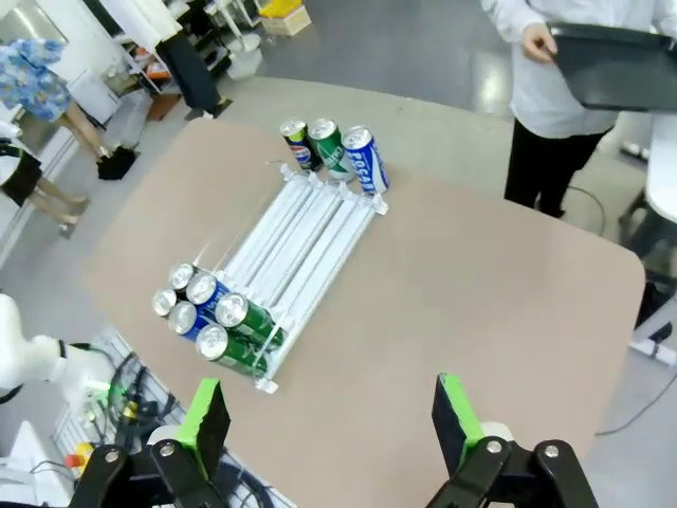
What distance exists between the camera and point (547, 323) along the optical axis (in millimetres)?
506

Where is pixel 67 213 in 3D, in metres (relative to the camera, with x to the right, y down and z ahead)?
(-2.365, -0.448, 2.733)

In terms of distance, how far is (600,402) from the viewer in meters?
0.429

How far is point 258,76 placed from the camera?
2633 millimetres

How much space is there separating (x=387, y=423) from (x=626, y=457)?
1191 millimetres

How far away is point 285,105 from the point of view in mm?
2349

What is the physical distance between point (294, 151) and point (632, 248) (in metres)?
1.233

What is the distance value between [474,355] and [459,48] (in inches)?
89.16

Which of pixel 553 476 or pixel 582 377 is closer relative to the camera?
pixel 553 476

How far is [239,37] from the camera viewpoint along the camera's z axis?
2.678 metres

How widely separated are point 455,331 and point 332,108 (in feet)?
6.392

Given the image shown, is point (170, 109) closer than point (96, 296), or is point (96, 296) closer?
point (96, 296)

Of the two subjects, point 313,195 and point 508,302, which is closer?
point 508,302

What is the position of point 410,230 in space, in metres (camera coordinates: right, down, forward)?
(0.121, -0.059, 0.647)

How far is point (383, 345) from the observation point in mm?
575

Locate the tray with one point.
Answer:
(619,69)

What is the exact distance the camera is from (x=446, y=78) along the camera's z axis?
2.014 metres

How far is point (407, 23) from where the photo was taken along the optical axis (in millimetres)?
2390
